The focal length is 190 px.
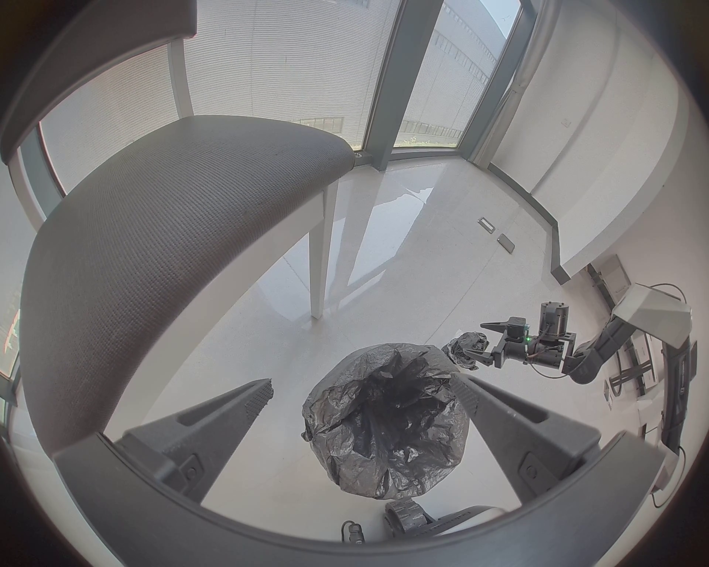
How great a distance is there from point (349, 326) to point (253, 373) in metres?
0.286

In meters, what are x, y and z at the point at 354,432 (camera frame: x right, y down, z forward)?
(0.001, 0.211, 0.230)

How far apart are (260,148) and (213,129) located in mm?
98

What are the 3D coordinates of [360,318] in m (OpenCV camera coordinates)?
(0.018, 0.101, 0.554)

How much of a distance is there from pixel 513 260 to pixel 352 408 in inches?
45.86

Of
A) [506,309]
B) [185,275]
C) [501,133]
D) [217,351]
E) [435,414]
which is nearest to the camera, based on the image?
[185,275]

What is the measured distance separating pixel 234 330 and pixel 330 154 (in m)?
0.496

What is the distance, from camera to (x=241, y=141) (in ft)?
0.399

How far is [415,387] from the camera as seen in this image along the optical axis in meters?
0.303

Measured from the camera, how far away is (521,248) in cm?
100.9

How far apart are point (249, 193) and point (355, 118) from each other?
1115mm

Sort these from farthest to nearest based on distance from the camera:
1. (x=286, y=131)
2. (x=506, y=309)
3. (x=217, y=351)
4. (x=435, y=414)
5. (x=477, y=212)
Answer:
(x=477, y=212) → (x=506, y=309) → (x=217, y=351) → (x=435, y=414) → (x=286, y=131)

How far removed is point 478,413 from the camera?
63mm

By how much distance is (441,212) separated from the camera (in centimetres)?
95.4

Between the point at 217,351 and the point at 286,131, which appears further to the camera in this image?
the point at 217,351

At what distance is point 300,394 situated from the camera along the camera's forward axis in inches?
16.52

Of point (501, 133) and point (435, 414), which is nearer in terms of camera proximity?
point (435, 414)

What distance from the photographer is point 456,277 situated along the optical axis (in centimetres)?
72.1

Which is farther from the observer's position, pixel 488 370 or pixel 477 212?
pixel 477 212

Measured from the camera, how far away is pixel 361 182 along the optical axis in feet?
3.072

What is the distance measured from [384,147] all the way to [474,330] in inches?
40.20

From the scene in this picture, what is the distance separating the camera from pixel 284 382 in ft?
1.395

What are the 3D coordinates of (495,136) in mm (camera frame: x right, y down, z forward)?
(1458, -1532, 1373)
